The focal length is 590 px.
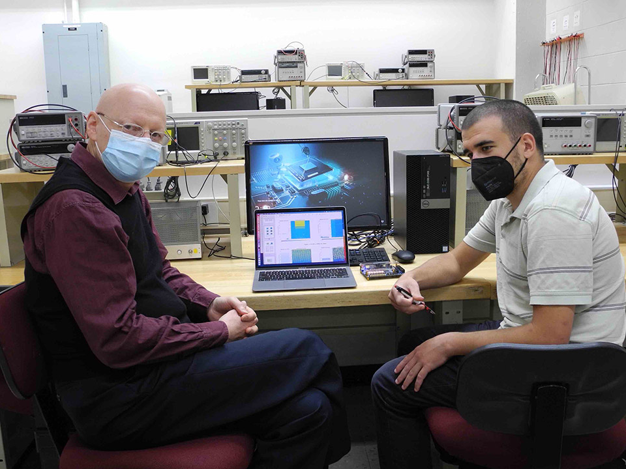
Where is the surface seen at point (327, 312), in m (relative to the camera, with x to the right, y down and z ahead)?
(0.06, 0.32, 2.44)

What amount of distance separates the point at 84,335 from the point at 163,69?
236 inches

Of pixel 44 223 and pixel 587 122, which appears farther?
pixel 587 122

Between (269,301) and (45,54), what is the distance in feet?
18.9

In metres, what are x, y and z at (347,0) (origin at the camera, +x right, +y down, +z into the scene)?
(0.39, -2.69, 6.75)

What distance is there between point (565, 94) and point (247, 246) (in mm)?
2151

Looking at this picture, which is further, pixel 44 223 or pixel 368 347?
pixel 368 347

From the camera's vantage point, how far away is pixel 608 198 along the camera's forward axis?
2.72 meters

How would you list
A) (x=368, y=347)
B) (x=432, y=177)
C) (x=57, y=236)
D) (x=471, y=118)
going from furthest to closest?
(x=368, y=347) > (x=432, y=177) > (x=471, y=118) > (x=57, y=236)

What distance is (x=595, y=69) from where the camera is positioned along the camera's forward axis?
5.29 meters

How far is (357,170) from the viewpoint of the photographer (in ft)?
7.45

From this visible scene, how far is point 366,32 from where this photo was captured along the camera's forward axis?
22.3 feet

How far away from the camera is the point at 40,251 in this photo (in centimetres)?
127

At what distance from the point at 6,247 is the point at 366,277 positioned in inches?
51.8

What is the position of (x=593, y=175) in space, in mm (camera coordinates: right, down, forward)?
(1347, -283, 2794)

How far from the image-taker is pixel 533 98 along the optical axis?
3.40m

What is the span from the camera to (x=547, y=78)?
19.7 feet

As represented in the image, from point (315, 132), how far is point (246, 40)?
4428 mm

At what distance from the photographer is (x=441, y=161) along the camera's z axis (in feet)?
6.86

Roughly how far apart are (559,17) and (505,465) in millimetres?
5705

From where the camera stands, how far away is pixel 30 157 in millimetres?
2126

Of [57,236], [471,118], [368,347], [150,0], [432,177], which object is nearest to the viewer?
[57,236]
